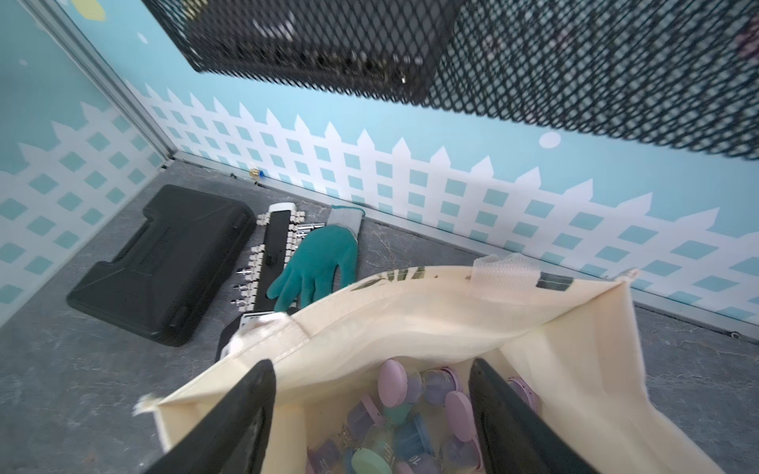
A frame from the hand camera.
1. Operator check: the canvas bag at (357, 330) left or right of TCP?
Left for the canvas bag at (357, 330).
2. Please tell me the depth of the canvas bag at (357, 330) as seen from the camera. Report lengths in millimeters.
Depth: 214 millimetres.
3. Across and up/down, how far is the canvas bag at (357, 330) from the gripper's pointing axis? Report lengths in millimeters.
Move 15 millimetres to the left and 74 millimetres down.
